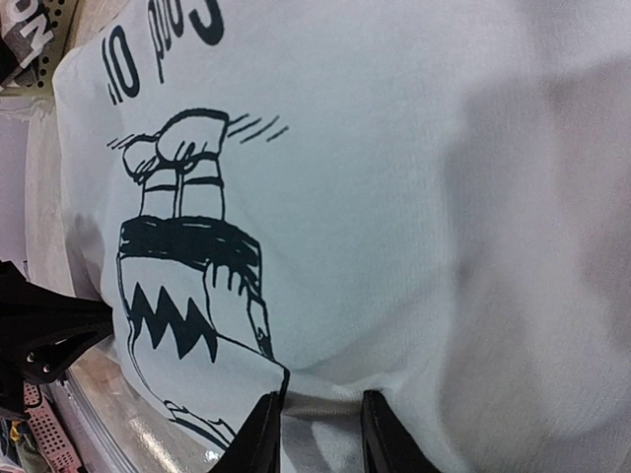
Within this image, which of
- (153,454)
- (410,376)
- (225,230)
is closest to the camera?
(410,376)

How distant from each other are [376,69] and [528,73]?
4.3cm

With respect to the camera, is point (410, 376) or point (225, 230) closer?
point (410, 376)

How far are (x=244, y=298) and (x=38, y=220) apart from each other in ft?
1.541

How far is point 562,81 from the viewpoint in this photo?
66mm

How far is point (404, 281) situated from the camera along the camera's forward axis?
89 millimetres

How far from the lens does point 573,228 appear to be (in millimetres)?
71

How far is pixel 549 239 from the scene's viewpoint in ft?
0.241

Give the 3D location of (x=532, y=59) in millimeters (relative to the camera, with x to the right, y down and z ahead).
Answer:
(57, -46, 68)

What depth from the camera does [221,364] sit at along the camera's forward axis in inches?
4.78

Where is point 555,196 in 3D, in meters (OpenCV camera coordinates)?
(0.062, -0.010, 0.072)

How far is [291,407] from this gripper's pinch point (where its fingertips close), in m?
0.019

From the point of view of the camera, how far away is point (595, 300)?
0.067 m

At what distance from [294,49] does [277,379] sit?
0.370 feet

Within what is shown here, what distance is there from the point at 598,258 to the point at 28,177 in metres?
0.693

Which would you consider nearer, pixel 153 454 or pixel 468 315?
pixel 468 315

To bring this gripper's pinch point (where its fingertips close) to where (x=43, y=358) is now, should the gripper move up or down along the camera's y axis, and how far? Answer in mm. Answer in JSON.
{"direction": "down", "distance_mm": 24}

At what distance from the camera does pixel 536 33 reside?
62 millimetres

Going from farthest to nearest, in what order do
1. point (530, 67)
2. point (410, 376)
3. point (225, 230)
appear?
point (225, 230), point (410, 376), point (530, 67)

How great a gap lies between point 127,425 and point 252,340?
26.6 centimetres

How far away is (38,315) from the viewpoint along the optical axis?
0.460 feet

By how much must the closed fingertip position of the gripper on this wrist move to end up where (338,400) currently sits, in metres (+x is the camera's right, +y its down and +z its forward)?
(0.006, 0.001, 0.007)

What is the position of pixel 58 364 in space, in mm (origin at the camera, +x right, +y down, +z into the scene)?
(-165, 82, 160)

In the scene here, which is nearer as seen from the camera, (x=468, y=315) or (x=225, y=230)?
(x=468, y=315)

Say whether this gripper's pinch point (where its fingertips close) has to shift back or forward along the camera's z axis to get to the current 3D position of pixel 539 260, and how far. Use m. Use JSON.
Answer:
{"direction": "back", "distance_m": 0.018}

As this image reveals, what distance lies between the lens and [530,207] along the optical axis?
0.075 meters

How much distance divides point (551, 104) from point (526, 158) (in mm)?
17
